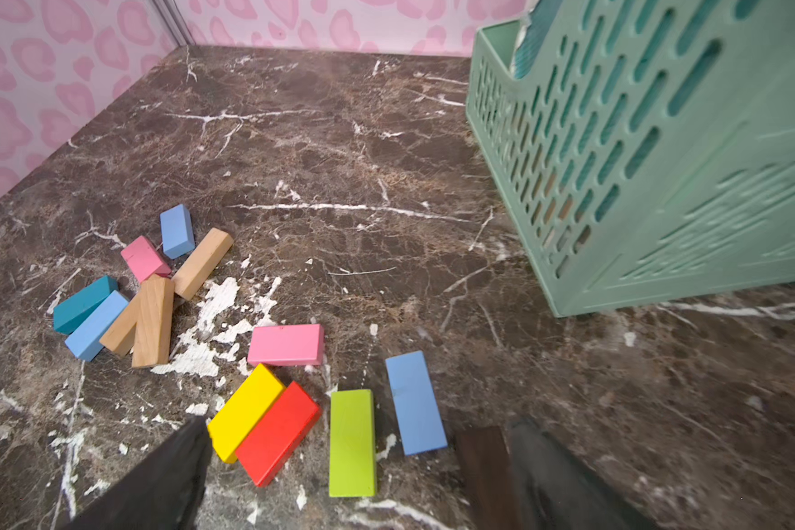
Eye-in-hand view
lateral gap from the jaws to the yellow block near 259,391: 7.8 cm left
distance from fingertips to the red block near 274,438: 15.6 cm
the light blue block near 84,342 forward separation from the jaw tips along the gripper's pointing direction: 16.4 cm
gap fingertips the green block near 352,425: 13.3 cm
fingers to the yellow block near 259,391 forward along the tool axis: 10.8 cm
the light blue block near 84,342 left/right from fingers: 26.4 cm left
